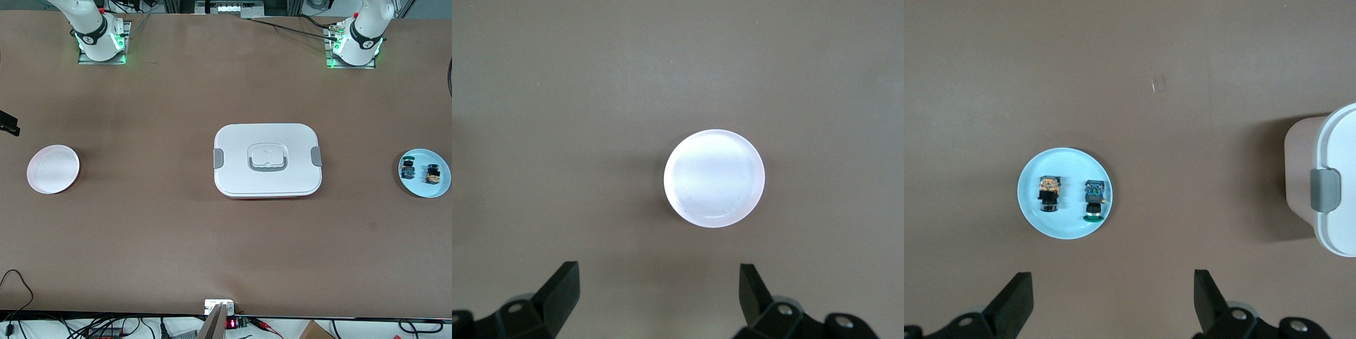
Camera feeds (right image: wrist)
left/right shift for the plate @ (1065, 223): 12.6 centimeters to the left
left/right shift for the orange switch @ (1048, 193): 14.7 centimeters to the left
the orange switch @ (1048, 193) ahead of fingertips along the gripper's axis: 35.1 centimeters
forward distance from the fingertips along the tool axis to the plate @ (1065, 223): 38.6 centimeters
